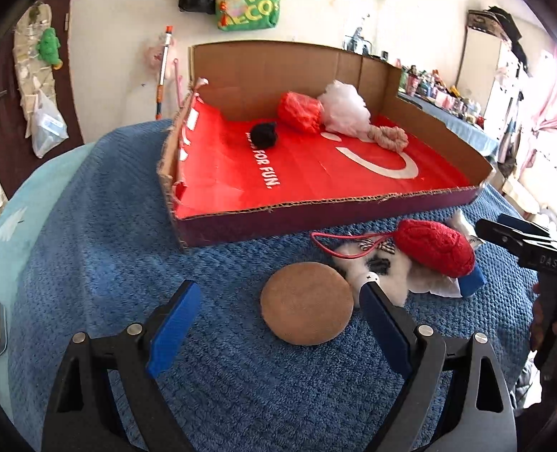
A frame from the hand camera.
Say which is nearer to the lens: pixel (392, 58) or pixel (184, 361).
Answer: pixel (184, 361)
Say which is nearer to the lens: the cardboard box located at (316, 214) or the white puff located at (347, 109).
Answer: the cardboard box
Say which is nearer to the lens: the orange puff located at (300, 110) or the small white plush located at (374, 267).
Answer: the small white plush
